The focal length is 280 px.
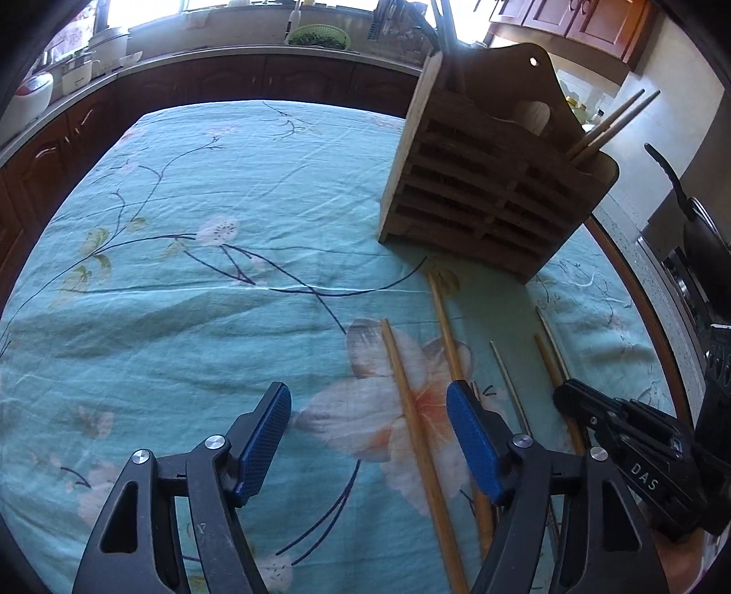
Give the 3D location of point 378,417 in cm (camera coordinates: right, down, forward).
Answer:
(0.3, 5.4, 14.3)

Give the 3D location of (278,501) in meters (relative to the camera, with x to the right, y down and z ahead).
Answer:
(-0.042, 0.085, 0.105)

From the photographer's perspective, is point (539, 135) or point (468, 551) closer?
point (468, 551)

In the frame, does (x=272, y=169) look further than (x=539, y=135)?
Yes

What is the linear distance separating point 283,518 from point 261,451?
0.05 metres

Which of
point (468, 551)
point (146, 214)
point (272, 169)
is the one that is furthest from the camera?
point (272, 169)

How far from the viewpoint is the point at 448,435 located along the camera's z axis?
14.5 centimetres

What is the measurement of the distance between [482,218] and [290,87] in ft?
3.85

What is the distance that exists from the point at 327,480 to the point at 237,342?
8.7 centimetres

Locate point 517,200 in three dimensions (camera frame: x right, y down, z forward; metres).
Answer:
(0.108, -0.083, 0.185)

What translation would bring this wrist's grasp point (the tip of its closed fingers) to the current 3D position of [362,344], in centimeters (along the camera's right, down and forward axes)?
(-0.5, -1.6, 3.7)

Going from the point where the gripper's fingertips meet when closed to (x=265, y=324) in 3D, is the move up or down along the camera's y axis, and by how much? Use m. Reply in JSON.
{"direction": "up", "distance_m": 0.028}

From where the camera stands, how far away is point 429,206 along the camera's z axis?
200mm

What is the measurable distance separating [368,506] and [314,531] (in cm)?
2.9

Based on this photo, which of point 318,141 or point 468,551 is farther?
point 318,141

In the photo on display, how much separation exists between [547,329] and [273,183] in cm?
27.6

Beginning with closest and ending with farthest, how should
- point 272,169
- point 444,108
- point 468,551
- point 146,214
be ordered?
point 468,551 < point 444,108 < point 146,214 < point 272,169

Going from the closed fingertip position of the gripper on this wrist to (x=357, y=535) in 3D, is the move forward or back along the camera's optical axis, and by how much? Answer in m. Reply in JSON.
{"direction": "back", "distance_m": 0.025}

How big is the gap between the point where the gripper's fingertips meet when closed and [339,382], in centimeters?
2.5

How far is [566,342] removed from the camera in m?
0.21

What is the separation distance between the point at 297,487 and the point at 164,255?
177mm

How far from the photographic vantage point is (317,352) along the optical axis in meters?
0.16

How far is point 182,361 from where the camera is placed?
0.13 m

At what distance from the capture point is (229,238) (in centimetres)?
19.0

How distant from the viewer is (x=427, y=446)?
0.459ft

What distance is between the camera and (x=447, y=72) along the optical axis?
0.12m

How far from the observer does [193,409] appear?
0.12 m
